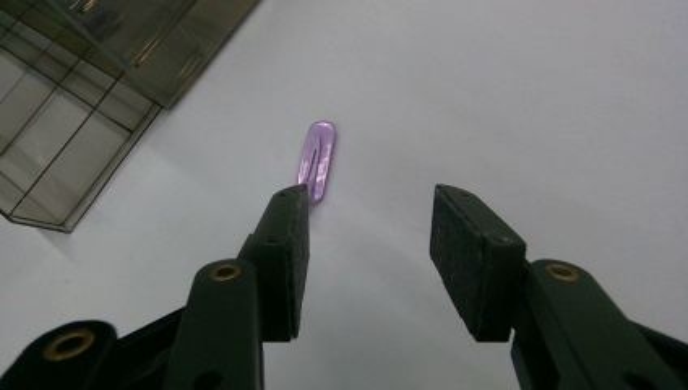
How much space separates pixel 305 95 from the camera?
196mm

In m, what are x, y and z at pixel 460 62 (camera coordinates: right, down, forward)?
(0.062, -0.071, 0.188)

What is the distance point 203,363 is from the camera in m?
0.049

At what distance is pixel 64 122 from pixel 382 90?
0.194m

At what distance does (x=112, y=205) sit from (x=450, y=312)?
7.22 inches

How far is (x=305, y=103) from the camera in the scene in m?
0.194

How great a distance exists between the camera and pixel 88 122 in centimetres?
17.7

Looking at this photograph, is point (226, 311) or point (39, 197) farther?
point (39, 197)

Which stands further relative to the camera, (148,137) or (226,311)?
(148,137)

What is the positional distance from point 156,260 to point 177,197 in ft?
0.112

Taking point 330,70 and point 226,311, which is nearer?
point 226,311

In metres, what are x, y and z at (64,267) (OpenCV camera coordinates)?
(-0.148, 0.039, 0.186)

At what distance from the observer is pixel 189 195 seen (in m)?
0.188

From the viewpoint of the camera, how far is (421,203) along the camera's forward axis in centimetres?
16.8

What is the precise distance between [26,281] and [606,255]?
28.4cm

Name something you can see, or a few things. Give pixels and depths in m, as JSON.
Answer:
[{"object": "clip", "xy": [317, 161], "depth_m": 0.180}]

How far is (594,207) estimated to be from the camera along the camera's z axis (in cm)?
15.6

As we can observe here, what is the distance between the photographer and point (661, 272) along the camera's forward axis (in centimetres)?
14.5
